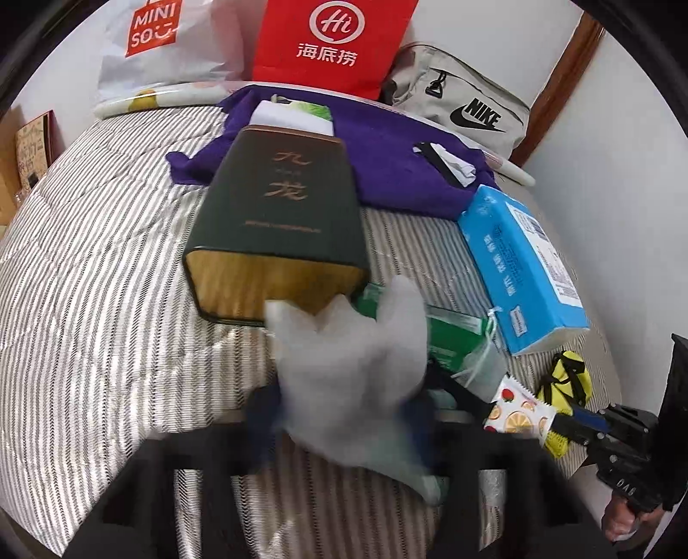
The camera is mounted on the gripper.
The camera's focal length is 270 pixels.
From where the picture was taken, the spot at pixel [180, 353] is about 12.1 cm away.
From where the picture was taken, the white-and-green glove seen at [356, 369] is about 10.3 cm away.
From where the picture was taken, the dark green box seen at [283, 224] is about 10.2 cm away.
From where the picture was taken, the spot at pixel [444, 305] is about 19.4 cm away.
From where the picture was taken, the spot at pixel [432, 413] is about 8.4 cm away.
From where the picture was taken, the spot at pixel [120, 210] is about 15.2 cm away.
